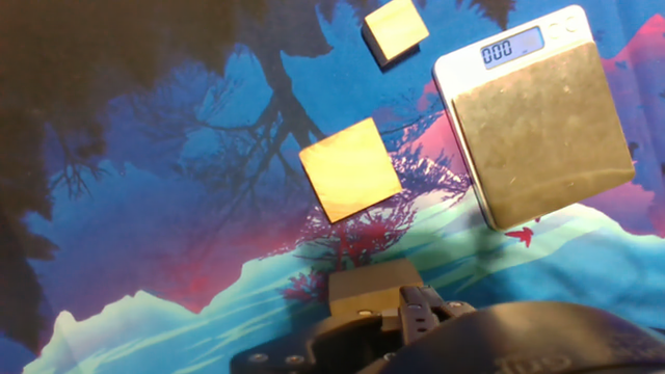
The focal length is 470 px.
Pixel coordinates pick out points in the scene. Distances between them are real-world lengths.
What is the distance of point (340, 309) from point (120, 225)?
0.169 metres

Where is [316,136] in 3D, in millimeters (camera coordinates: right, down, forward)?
(-16, -37, 328)

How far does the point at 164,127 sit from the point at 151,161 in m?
0.026

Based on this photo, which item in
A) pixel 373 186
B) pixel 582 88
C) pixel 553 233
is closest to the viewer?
pixel 373 186

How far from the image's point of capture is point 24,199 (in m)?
0.328

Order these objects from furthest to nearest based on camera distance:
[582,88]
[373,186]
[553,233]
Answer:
[553,233] → [582,88] → [373,186]

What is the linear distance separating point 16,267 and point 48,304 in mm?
34

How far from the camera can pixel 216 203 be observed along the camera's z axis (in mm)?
332

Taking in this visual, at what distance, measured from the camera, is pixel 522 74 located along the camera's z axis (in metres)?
0.315

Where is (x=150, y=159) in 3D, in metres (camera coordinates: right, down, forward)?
(-0.131, -0.020, 0.327)

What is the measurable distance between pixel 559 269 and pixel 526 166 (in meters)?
0.084

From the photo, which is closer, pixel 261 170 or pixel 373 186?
pixel 373 186

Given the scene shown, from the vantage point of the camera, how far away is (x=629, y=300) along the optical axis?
348 mm

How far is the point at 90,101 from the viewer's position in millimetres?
321

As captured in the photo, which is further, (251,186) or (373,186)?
(251,186)

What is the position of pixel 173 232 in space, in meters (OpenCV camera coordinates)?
(-0.118, 0.031, 0.333)

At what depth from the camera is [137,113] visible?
32.3 centimetres

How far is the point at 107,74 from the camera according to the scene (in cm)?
32.0

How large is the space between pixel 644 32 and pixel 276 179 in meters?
0.275

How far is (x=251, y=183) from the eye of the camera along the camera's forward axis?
0.331 meters

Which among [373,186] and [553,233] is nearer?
[373,186]

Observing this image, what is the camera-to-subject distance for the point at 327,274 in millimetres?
340

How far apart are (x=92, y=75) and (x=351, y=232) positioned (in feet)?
0.679
